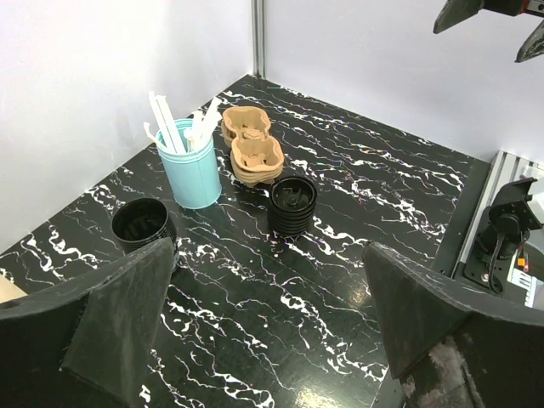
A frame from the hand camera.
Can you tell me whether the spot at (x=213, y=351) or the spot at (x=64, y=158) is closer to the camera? The spot at (x=213, y=351)
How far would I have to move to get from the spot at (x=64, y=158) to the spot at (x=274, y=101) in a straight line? 56.1 centimetres
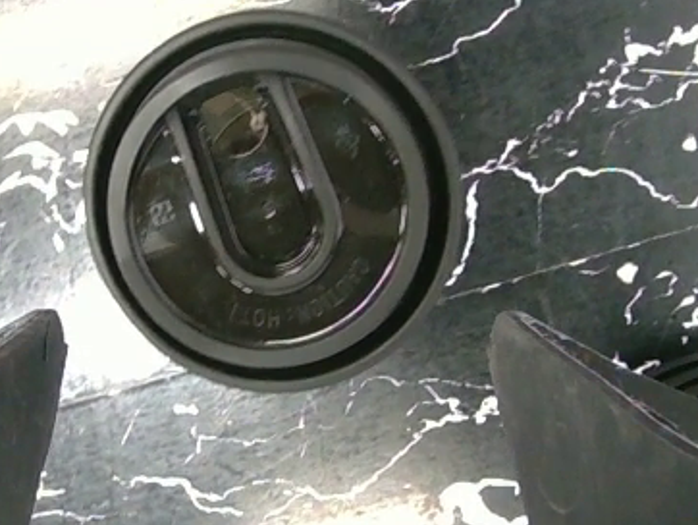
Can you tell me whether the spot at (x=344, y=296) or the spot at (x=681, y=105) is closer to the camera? The spot at (x=344, y=296)
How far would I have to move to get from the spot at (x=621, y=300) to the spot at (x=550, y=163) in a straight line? 5.5 centimetres
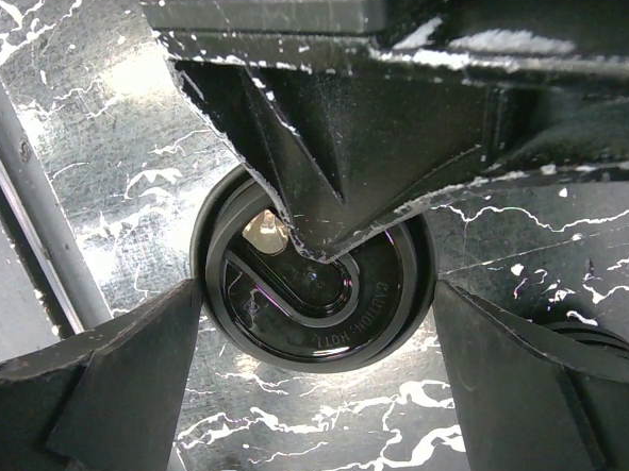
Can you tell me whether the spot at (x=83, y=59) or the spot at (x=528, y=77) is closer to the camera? The spot at (x=528, y=77)
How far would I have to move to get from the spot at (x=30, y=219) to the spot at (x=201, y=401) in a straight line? 16.6 centimetres
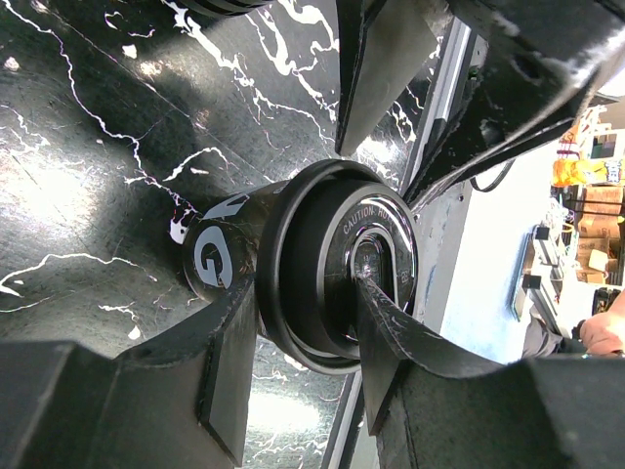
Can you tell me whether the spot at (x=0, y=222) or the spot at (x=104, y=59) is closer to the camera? The spot at (x=0, y=222)
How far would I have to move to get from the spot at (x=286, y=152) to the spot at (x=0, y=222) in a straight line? 16.1 centimetres
